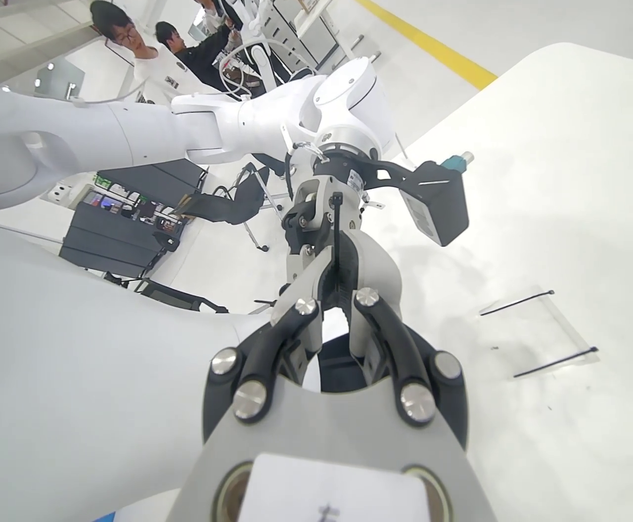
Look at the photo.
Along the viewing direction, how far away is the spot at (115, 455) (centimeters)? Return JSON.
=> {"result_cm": 20.2}
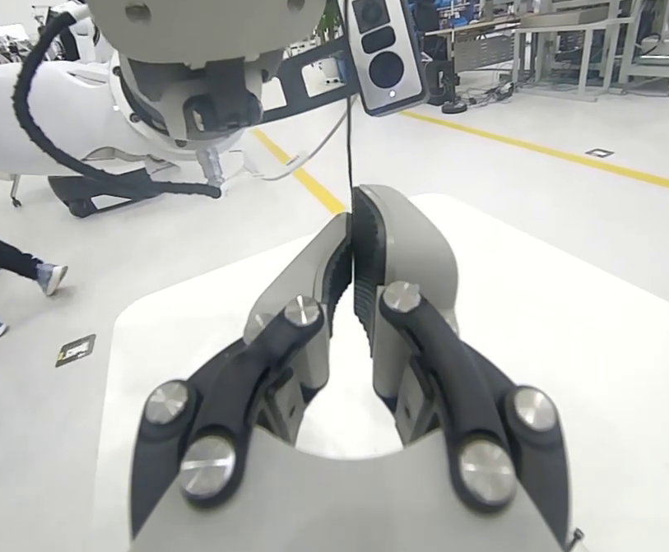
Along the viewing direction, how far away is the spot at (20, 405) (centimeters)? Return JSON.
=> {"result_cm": 153.8}
